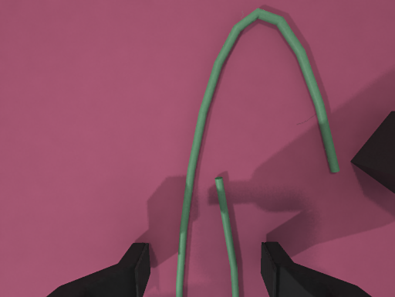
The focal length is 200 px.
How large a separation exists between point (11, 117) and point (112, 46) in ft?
0.205

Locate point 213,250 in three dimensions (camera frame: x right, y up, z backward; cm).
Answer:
(0.9, -5.8, -11.5)

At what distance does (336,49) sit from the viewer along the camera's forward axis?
0.319 feet

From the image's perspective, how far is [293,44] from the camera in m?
0.094

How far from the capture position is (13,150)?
0.344ft

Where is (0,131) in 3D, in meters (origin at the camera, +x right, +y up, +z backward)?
(-0.099, 0.008, -0.103)

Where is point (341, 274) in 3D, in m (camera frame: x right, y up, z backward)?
(0.084, -0.073, -0.118)

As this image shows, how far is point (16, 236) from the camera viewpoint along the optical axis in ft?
0.372

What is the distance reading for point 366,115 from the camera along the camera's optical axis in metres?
0.103

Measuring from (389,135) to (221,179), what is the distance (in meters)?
0.081

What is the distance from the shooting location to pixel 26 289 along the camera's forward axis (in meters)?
0.119

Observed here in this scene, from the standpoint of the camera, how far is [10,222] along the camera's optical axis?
0.112 meters

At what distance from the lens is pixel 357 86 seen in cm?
10.0

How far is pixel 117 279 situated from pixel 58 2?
12.8 cm

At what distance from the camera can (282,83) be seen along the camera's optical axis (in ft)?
0.328
